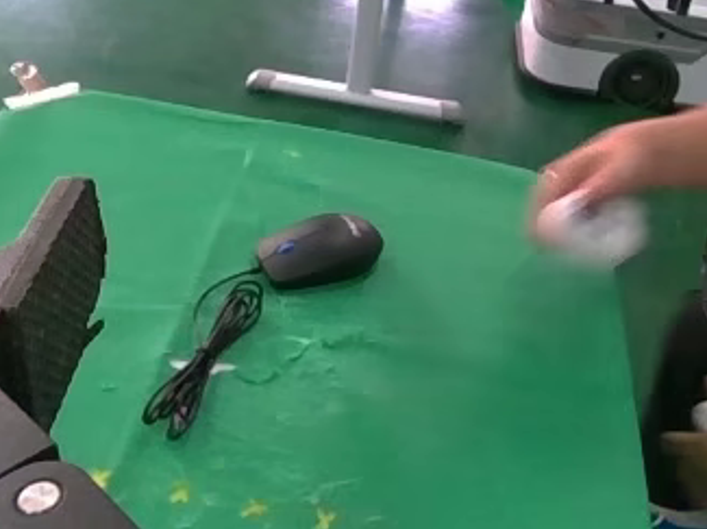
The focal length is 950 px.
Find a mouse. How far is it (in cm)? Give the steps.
Pixel: (316, 253)
Opposite edges: (260, 262), (382, 237)
Apparent span = sqrt((382 - 260)**2 + (262 - 237)**2) = 125 px
Physical span ~ 9.9 cm
Depth = focal length * physical span / apparent span = 950 * 9.9 / 125 = 75.2 cm
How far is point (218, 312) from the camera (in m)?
0.724
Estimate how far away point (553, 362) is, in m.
0.709
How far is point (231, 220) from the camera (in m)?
0.821
